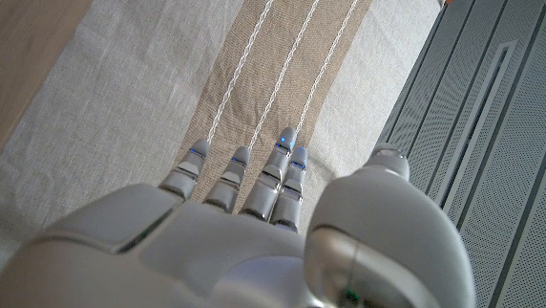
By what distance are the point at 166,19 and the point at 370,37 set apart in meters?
0.602

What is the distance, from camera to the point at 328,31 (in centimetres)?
63.8

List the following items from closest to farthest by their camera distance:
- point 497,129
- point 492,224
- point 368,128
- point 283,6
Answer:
point 283,6, point 368,128, point 492,224, point 497,129

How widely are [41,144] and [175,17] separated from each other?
342mm

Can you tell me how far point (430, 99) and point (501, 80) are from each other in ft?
1.117

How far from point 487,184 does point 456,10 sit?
1308 millimetres

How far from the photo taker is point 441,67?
1460mm

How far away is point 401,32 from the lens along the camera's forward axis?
75.8 centimetres

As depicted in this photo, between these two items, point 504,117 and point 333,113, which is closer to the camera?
point 333,113

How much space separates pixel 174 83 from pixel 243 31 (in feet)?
0.674

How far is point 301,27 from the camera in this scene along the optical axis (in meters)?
0.601

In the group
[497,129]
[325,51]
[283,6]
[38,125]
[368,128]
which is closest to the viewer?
[38,125]

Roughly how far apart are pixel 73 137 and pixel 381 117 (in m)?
0.862

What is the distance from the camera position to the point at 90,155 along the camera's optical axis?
43.8cm

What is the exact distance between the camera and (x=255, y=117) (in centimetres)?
57.5

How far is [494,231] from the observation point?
886 mm

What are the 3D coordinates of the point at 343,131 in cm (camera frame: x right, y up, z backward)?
(23.6, 6.8, -70.6)

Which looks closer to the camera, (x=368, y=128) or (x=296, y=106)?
(x=296, y=106)

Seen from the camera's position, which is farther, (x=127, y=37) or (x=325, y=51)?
(x=325, y=51)

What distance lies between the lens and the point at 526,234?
808 mm

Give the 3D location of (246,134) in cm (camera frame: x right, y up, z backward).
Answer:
(-6.9, 4.8, -57.5)

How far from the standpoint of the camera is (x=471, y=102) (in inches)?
47.37

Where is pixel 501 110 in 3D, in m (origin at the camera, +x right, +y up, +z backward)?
(1.184, 0.207, -1.069)
